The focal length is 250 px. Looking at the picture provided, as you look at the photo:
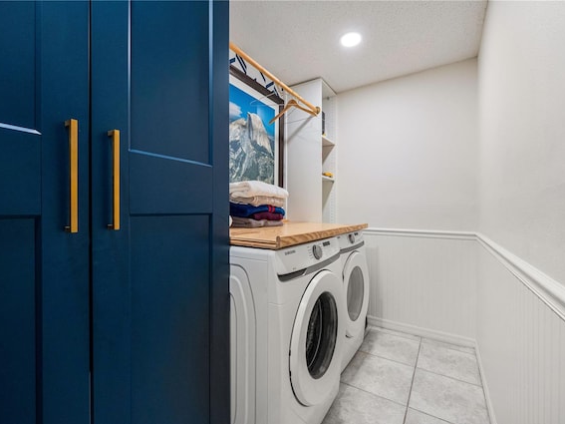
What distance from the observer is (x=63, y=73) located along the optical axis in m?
0.55

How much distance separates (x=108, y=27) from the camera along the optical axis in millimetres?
619

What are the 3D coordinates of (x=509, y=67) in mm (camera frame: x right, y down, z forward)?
(892, -566, 946)

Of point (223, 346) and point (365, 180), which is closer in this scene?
point (223, 346)

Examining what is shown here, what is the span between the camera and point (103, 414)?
0.63m

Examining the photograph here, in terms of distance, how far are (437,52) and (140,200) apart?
2.21 meters

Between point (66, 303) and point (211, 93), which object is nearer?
point (66, 303)

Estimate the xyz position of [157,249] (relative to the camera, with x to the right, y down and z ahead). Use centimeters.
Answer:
(-36, 11, 75)

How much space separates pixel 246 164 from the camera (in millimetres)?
1953

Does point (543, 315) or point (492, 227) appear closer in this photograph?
point (543, 315)

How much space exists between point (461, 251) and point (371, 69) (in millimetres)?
1649

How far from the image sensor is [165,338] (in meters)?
0.77

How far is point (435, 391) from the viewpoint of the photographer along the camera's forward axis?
144 cm

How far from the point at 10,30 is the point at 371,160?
2.26 metres

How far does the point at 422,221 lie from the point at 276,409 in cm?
179

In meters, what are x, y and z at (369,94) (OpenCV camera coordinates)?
(0.81, -1.09, 2.30)

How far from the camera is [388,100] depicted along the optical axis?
7.24 ft

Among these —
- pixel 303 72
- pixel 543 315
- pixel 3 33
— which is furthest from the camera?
pixel 303 72

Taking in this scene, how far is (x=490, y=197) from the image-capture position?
4.29 ft

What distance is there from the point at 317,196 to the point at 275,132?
68cm

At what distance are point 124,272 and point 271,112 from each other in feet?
6.09

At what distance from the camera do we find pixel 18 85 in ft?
1.65

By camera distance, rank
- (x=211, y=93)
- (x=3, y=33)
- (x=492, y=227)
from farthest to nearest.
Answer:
1. (x=492, y=227)
2. (x=211, y=93)
3. (x=3, y=33)
